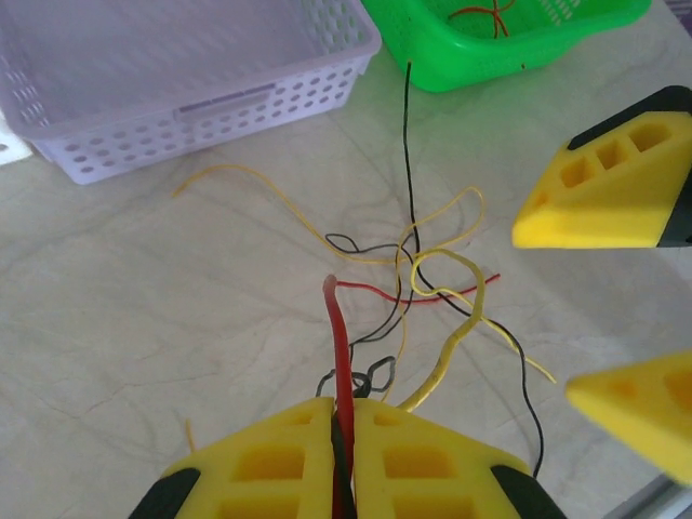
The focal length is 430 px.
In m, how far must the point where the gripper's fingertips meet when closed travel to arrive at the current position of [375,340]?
0.24

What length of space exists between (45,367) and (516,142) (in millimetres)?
441

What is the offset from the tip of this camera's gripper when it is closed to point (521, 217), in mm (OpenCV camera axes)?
(66, -51, 63)

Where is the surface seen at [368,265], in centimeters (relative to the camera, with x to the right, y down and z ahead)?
(2.3, 0.4, 34.8)

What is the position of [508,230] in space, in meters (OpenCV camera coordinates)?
(0.154, -0.027, 0.387)

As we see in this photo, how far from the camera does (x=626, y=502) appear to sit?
32.9cm

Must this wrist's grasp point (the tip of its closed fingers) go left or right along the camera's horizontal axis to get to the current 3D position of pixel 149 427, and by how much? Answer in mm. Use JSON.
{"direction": "left", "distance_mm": 127}

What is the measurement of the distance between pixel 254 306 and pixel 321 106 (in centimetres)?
18.4

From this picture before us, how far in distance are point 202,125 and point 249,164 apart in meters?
0.05

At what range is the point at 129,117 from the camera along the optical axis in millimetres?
257

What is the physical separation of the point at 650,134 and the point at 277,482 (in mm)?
157

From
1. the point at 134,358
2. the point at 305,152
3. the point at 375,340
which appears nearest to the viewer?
the point at 134,358

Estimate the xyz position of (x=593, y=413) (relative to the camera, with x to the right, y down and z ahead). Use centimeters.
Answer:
(7.1, 4.3, 11.7)

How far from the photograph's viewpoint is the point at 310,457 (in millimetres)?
67

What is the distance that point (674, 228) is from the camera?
0.523 ft

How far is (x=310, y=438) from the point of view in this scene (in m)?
0.07

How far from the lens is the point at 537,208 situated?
152 millimetres

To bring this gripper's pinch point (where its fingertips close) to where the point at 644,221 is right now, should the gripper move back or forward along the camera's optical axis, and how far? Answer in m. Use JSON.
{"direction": "forward", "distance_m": 0.062}

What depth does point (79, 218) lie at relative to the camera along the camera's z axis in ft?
1.02

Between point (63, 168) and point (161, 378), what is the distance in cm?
16.1

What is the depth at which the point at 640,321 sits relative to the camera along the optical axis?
0.39 m

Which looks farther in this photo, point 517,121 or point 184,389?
point 517,121

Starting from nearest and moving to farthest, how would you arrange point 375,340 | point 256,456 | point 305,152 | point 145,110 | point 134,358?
point 256,456 < point 145,110 < point 134,358 < point 375,340 < point 305,152

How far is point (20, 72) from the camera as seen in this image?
0.29 m

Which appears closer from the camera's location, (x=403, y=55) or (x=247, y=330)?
(x=247, y=330)

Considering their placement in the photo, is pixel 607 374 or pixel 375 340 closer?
pixel 607 374

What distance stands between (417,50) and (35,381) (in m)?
0.38
